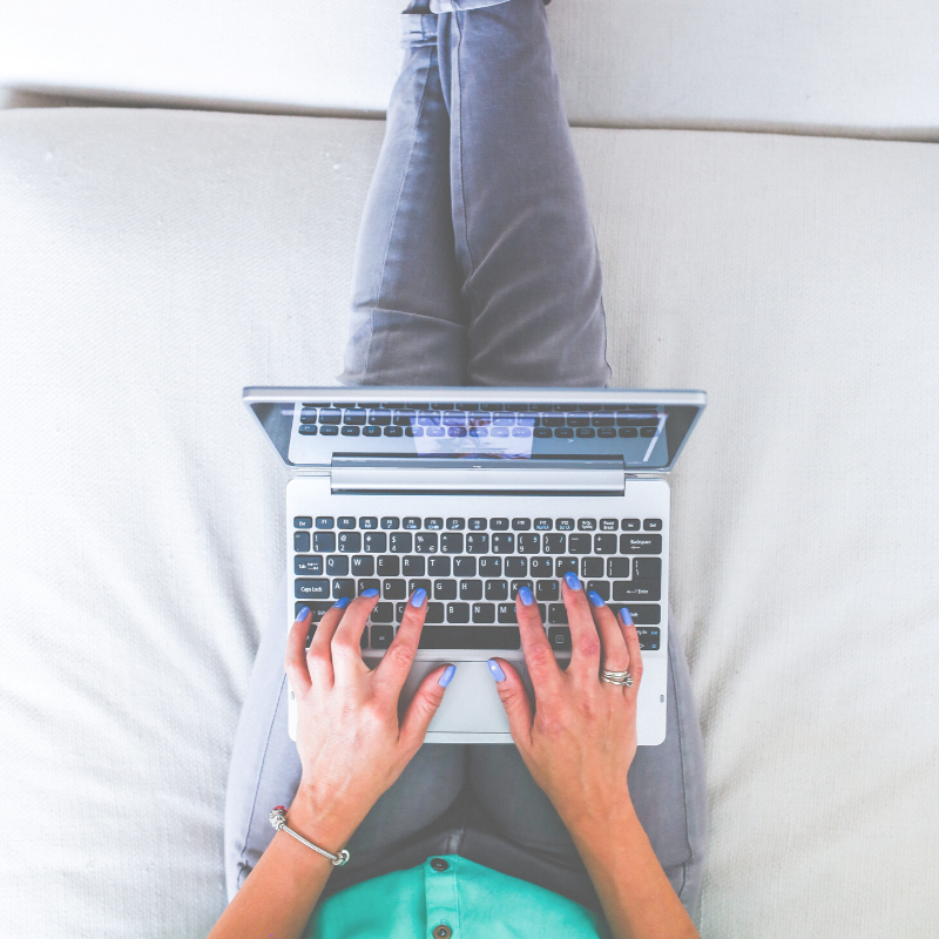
Distance, the laptop at (x=480, y=524) to the laptop lid at (x=479, y=425), in centimetres? A rough figure will do.

Approximately 7 cm.

Can you tell how far the laptop is from the camera, in centimetres? A rough figure will do.

Approximately 60 cm.

Give me the direct distance from pixel (x=519, y=251) to the laptop keyboard at (x=477, y=573). Answer in centimetres. A rough figure will do.

Approximately 24 cm.

By how much does the camera's distance to pixel (x=79, y=639) exceed its distance to the laptop lid at (x=479, y=425), in centimetres? A rough figure will do.

Approximately 11 cm.

